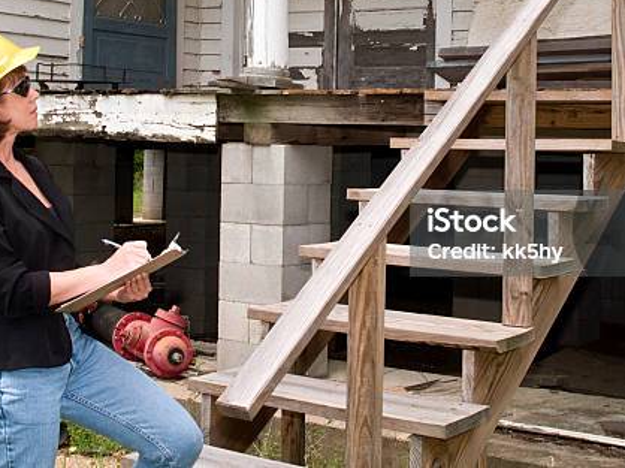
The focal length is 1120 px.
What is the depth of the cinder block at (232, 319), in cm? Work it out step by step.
Opposite edges: (234, 301), (235, 341)
Actual size ≈ 23.0 cm
Size in pixels = √((235 - 234)² + (341 - 301)²) = 40 px
Depth = focal length · actual size / size in pixels = 1120 · 23.0 / 40 = 644.0 cm
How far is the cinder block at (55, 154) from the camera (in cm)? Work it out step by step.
Opposite edges: (35, 153), (75, 153)
Actual size ≈ 32.3 cm
Size in pixels = 75 - 35 = 40 px
Depth = focal length · actual size / size in pixels = 1120 · 32.3 / 40 = 904.4 cm
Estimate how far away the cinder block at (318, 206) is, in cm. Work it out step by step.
Opposite edges: (319, 184), (319, 223)
Actual size ≈ 22.7 cm
Size in pixels = 223 - 184 = 39 px
Depth = focal length · actual size / size in pixels = 1120 · 22.7 / 39 = 651.9 cm
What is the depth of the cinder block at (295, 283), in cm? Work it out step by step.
Opposite edges: (288, 265), (288, 300)
Actual size ≈ 19.9 cm
Size in pixels = 300 - 265 = 35 px
Depth = focal length · actual size / size in pixels = 1120 · 19.9 / 35 = 636.8 cm
